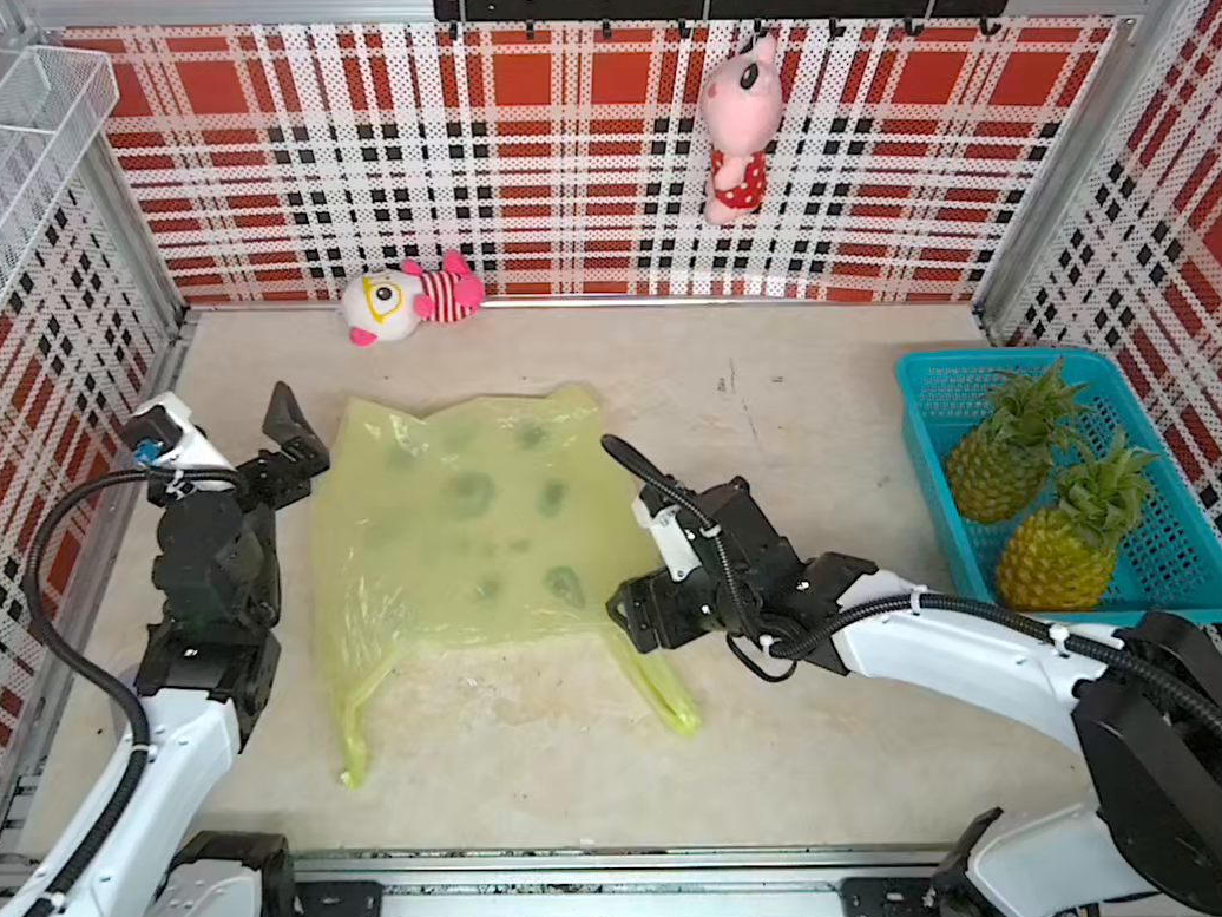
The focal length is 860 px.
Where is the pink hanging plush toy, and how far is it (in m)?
(738, 100), 0.923 m
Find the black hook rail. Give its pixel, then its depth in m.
(604, 11), 0.899 m
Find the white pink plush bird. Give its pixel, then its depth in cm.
(379, 307), 114.2 cm
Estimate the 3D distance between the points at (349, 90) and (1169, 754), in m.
0.96
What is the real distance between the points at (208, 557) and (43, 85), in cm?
63.8
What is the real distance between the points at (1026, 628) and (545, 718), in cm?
49.0
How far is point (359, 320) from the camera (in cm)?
115.6
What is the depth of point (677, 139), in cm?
109.2
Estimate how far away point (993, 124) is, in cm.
105.4
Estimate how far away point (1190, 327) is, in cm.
90.8
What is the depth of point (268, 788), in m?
0.84
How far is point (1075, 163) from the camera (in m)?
1.05
